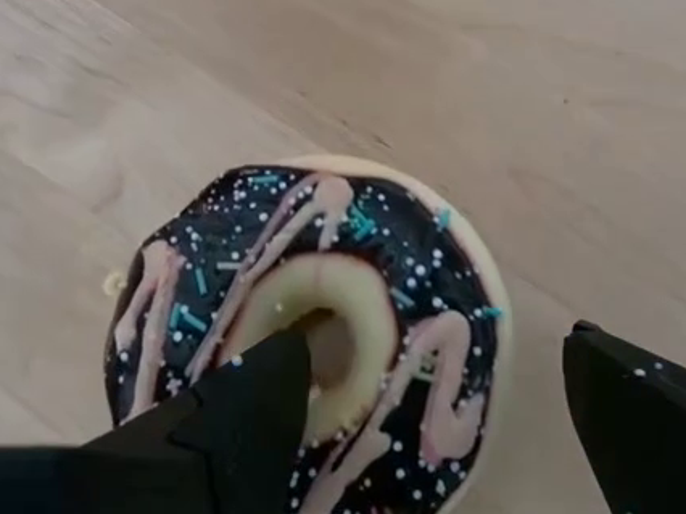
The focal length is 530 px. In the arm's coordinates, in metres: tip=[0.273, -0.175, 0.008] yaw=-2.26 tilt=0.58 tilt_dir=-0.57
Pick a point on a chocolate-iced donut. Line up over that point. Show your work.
Chocolate-iced donut: at (316, 239)
Where the gripper would land: (438, 344)
Offset right in the picture ≈ -0.023 m
Offset up in the picture ≈ 0.019 m
Picture right, in the arm's axes = (cos(yaw), sin(yaw)) = (cos(-2.26), sin(-2.26)) = (-0.636, -0.772)
Picture up, in the arm's axes = (-sin(yaw), cos(yaw)) = (0.772, -0.636)
Move = offset right × picture right + offset up × picture up = -0.023 × (-0.636, -0.772) + 0.019 × (0.772, -0.636) = (0.029, 0.006) m
New position = tip + move = (0.273, -0.175) + (0.029, 0.006) = (0.302, -0.169) m
Distance to move = √(0.029² + 0.006²) = 0.030 m
Lined up before the move (within 0.02 m)? 0.030 ≥ 0.02, so no
